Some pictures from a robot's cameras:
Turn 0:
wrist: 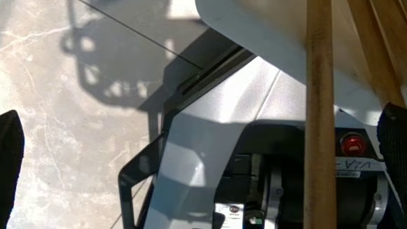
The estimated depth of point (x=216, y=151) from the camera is 58.7 cm.
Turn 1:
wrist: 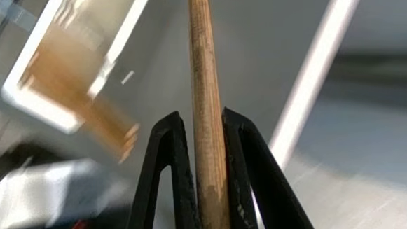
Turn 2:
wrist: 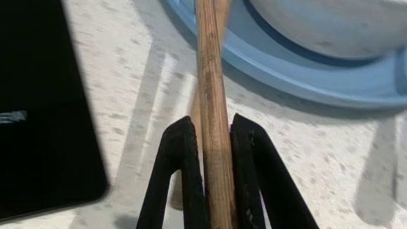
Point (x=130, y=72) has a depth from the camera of 22.2 cm.
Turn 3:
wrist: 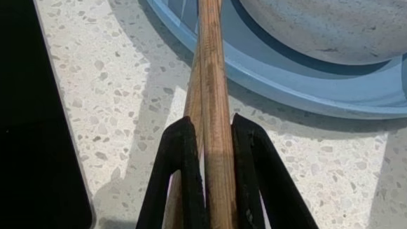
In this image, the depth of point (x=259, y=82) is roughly 18.4 cm.
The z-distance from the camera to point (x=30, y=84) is 18.1 cm.
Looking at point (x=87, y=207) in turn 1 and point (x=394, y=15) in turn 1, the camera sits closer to point (x=394, y=15) in turn 1.
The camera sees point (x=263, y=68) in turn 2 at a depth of 21.1 cm.
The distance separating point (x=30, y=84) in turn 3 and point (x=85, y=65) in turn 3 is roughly 2.8 cm.
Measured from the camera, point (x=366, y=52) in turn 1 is 81.1 cm away.
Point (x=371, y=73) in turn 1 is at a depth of 84.6 cm.
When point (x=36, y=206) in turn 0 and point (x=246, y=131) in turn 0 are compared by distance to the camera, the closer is point (x=246, y=131) in turn 0.
